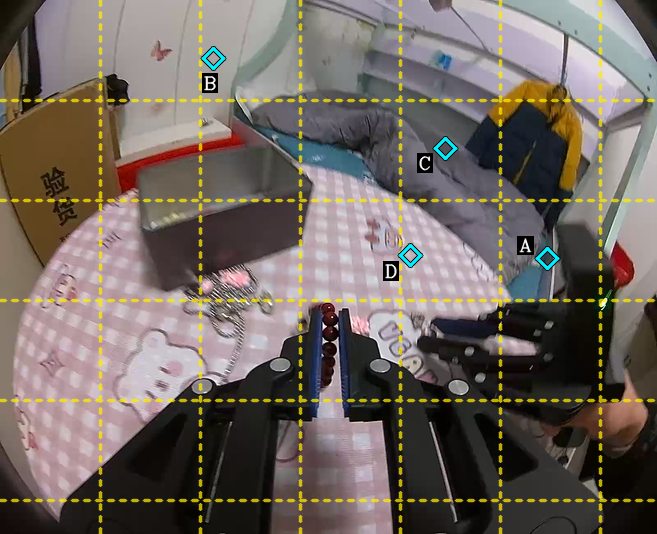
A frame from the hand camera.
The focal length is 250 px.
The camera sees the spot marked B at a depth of 104 centimetres.
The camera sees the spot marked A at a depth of 89 centimetres.
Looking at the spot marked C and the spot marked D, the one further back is the spot marked C.
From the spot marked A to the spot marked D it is 113 centimetres.
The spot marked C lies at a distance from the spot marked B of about 144 centimetres.
